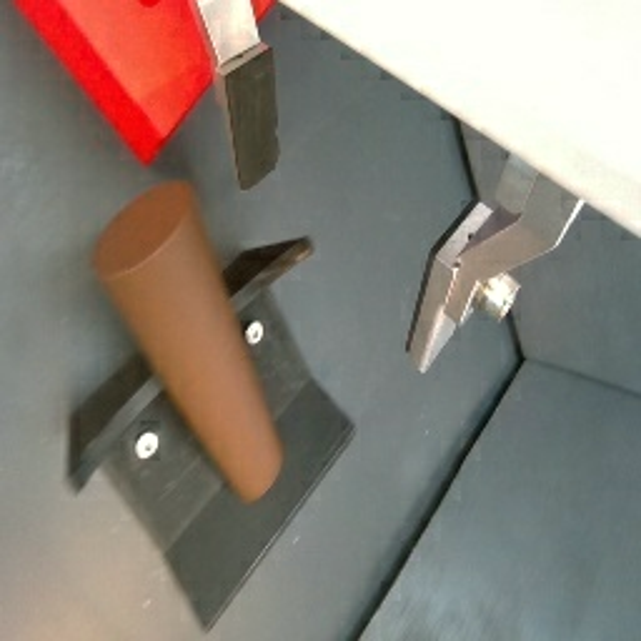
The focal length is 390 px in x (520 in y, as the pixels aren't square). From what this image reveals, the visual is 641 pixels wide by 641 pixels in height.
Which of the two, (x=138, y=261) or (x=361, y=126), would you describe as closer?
(x=138, y=261)

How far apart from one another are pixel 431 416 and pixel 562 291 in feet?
0.512

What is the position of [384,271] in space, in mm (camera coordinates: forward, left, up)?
(304, -55, 28)

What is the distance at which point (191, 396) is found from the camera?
0.151 metres

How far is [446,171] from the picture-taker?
1.103ft

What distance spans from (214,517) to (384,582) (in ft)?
0.543

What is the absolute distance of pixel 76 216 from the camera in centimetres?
19.6

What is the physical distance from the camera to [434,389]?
13.34 inches

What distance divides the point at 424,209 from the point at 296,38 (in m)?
0.142

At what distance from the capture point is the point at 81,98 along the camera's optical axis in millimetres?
195

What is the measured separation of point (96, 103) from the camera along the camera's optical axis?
19.5cm

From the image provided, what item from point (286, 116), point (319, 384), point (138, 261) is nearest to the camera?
point (138, 261)

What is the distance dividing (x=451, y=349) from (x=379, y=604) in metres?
0.173

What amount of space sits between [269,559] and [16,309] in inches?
7.23

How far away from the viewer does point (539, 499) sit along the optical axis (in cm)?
33.8

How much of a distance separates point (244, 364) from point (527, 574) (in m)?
0.285

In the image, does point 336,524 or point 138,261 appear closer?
point 138,261

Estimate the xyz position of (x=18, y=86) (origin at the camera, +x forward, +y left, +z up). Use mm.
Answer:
(182, 138, 82)

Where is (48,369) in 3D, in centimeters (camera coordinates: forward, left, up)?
(19.2, 13.1, -1.8)

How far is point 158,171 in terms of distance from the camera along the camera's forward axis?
0.215 meters

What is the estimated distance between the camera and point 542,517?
332 mm

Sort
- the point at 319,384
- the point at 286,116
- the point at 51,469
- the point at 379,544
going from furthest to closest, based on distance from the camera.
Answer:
the point at 379,544, the point at 319,384, the point at 286,116, the point at 51,469

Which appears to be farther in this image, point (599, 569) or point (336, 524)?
point (599, 569)
